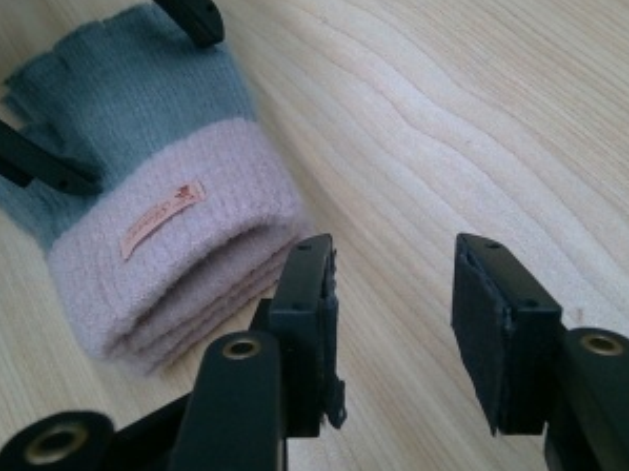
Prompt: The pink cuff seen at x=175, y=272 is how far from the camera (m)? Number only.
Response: 0.14

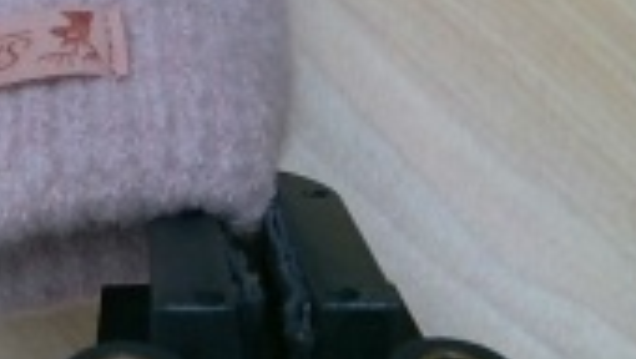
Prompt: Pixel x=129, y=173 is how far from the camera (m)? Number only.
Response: 0.08

